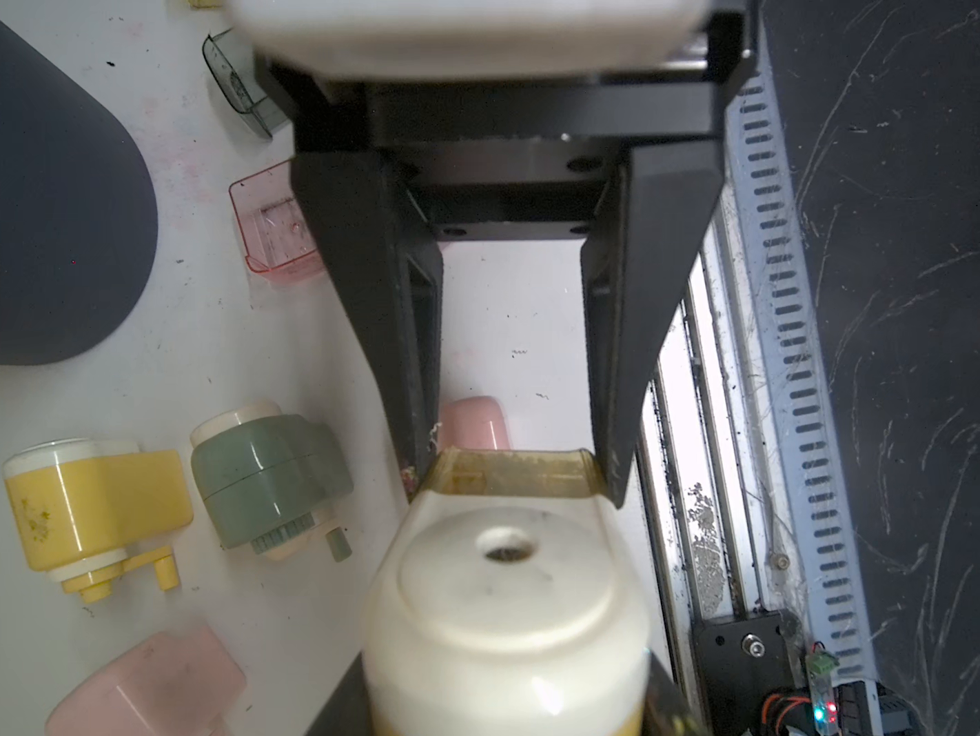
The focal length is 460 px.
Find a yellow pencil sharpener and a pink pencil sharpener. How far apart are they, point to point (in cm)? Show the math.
Yellow pencil sharpener: at (97, 495), depth ≈ 26.0 cm
Pink pencil sharpener: at (134, 731), depth ≈ 25.2 cm
Gap in the image plane ≈ 12.3 cm
Depth gap = 26.0 - 25.2 = 0.8 cm
Straight-line distance = sqrt(gap in the image plane^2 + depth gap^2) = sqrt(12.3^2 + 0.8^2) = 12.3 cm
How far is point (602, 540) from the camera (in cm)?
7.9
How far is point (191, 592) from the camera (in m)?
0.33
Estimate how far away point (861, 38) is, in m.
0.31
